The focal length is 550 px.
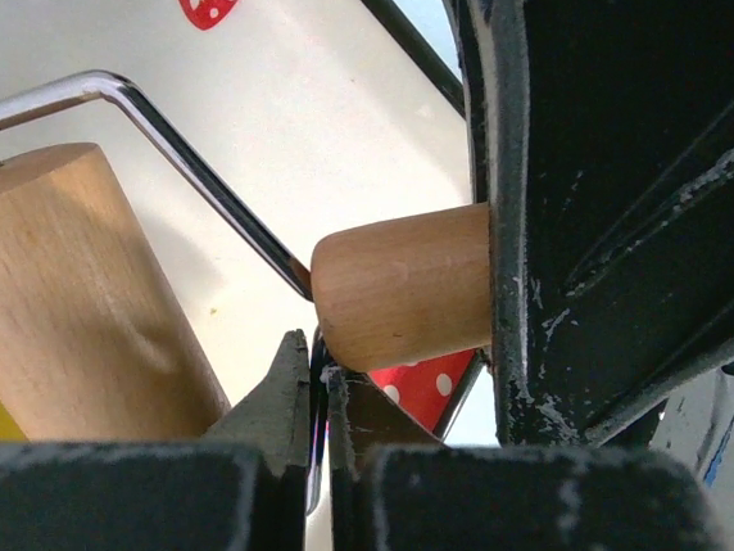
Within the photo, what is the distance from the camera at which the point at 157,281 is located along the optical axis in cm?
11.1

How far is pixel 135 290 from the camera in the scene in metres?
0.103

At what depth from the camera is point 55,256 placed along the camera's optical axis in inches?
3.57

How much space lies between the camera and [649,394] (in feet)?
0.305

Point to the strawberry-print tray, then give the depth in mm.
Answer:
[321, 84], 186 mm

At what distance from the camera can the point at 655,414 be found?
0.980 feet

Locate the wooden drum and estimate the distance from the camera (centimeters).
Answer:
(44, 302), 9.1 centimeters

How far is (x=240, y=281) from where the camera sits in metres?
0.170

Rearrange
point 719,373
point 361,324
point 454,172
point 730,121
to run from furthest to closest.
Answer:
1. point 719,373
2. point 454,172
3. point 361,324
4. point 730,121

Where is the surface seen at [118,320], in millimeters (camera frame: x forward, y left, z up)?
(99, 46, -8)

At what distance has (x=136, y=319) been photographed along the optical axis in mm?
103

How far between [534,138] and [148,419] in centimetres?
8.5

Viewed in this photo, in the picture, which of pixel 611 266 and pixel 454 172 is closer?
pixel 611 266

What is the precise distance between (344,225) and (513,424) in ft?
0.354

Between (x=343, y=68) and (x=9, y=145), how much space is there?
10.7cm

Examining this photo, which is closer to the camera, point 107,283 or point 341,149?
point 107,283

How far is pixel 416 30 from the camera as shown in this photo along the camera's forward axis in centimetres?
19.7

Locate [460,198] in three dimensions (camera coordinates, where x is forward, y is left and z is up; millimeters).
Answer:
(219, -36, 30)
